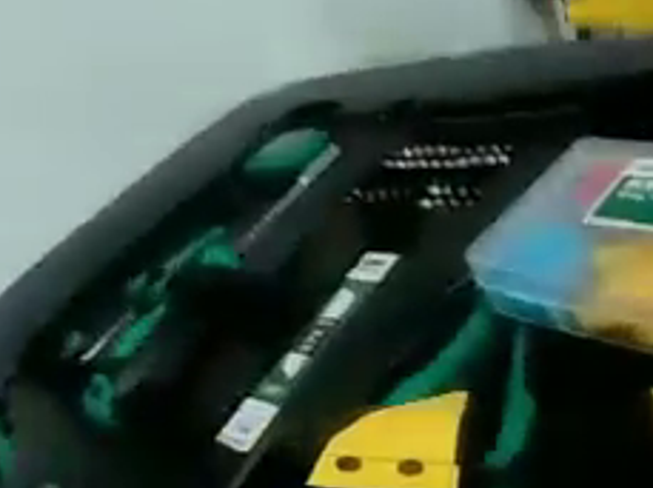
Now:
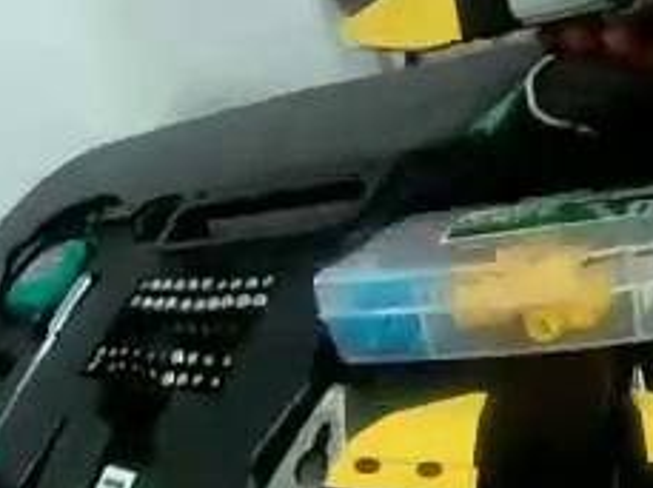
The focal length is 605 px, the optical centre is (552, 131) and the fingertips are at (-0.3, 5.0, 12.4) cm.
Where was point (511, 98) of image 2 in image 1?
out of view
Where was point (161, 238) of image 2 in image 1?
[402, 125]
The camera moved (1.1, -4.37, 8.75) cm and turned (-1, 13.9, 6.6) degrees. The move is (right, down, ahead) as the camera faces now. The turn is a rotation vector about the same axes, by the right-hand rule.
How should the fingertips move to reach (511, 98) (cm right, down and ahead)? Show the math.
Match in image 1: out of view, so can't triangulate
Depth ~ 31.9 cm
Right of the camera = (x - centre x) * depth / focal length = (511 - 552) * 31.9 / 605 = -2.2 cm
Down from the camera = (y - centre y) * depth / focal length = (98 - 131) * 31.9 / 605 = -1.7 cm
From the fingertips = (right, down, depth) - fingertips = (-2.2, -1.7, 31.9) - (-0.3, 5.0, 12.4) = (-1.9, -6.7, 19.5) cm
Between the fingers? no
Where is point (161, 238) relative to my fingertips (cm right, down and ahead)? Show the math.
Match in image 1: (402, 125)
Lens distortion: too large to triangulate
Depth ~ 22.7 cm
Right of the camera ~ -17.6 cm
Down from the camera ~ 4.8 cm
From the fingertips = (right, down, depth) - fingertips = (-17.6, 4.8, 22.7) - (-0.3, 5.0, 12.4) = (-17.3, -0.2, 10.3) cm
Between the fingers? no
